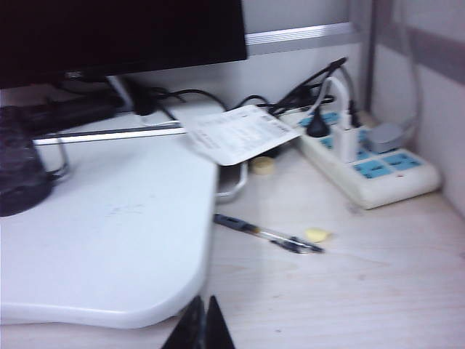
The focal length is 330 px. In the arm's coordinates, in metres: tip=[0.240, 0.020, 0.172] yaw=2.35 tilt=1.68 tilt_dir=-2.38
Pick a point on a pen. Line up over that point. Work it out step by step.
Pen: pixel (264, 233)
Spot straight below the gripper: below the picture
Gap right in the picture ~ 0.017 m
Gap up in the picture ~ 0.236 m
Picture right, in the arm's axes = (cos(yaw), sin(yaw)) = (cos(2.35), sin(2.35)) = (-0.703, 0.711)
Picture up, in the arm's axes = (-sin(yaw), cos(yaw)) = (-0.711, -0.703)
Move = gap right * picture right + gap up * picture up = 0.017 * (-0.703, 0.711) + 0.236 * (-0.711, -0.703) = (-0.180, -0.154) m
Target = tip + move = (0.240, 0.020) + (-0.180, -0.154) = (0.060, -0.134) m
Distance to move = sqrt((-0.180)**2 + (-0.154)**2) = 0.237 m
Lined up before the move (within 0.02 m)? 0.237 >= 0.02, so no
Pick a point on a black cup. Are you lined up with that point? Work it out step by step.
Black cup: pixel (21, 171)
Spot straight below the gripper: below the picture
Gap right in the picture ~ -0.233 m
Gap up in the picture ~ 0.247 m
Picture right, in the arm's axes = (cos(yaw), sin(yaw)) = (cos(2.35), sin(2.35)) = (-0.703, 0.711)
Picture up, in the arm's axes = (-sin(yaw), cos(yaw)) = (-0.711, -0.703)
Move = gap right * picture right + gap up * picture up = -0.233 * (-0.703, 0.711) + 0.247 * (-0.711, -0.703) = (-0.012, -0.339) m
Target = tip + move = (0.240, 0.020) + (-0.012, -0.339) = (0.228, -0.319) m
Distance to move = sqrt((-0.012)**2 + (-0.339)**2) = 0.339 m
Lined up (within 0.02 m)? 0.339 >= 0.02, so no
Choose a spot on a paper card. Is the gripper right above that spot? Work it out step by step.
Paper card: pixel (240, 134)
Spot straight below the gripper: below the picture
Gap right in the picture ~ -0.003 m
Gap up in the picture ~ 0.368 m
Picture right, in the arm's axes = (cos(yaw), sin(yaw)) = (cos(2.35), sin(2.35)) = (-0.703, 0.711)
Picture up, in the arm's axes = (-sin(yaw), cos(yaw)) = (-0.711, -0.703)
Move = gap right * picture right + gap up * picture up = -0.003 * (-0.703, 0.711) + 0.368 * (-0.711, -0.703) = (-0.260, -0.261) m
Target = tip + move = (0.240, 0.020) + (-0.260, -0.261) = (-0.020, -0.241) m
Distance to move = sqrt((-0.260)**2 + (-0.261)**2) = 0.368 m
Lined up (within 0.02 m)? 0.368 >= 0.02, so no
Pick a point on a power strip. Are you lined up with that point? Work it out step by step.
Power strip: pixel (370, 159)
Spot straight below the gripper: below the picture
Gap right in the picture ~ 0.161 m
Gap up in the picture ~ 0.323 m
Picture right, in the arm's axes = (cos(yaw), sin(yaw)) = (cos(2.35), sin(2.35)) = (-0.703, 0.711)
Picture up, in the arm's axes = (-sin(yaw), cos(yaw)) = (-0.711, -0.703)
Move = gap right * picture right + gap up * picture up = 0.161 * (-0.703, 0.711) + 0.323 * (-0.711, -0.703) = (-0.343, -0.113) m
Target = tip + move = (0.240, 0.020) + (-0.343, -0.113) = (-0.103, -0.093) m
Distance to move = sqrt((-0.343)**2 + (-0.113)**2) = 0.361 m
Lined up (within 0.02 m)? 0.361 >= 0.02, so no
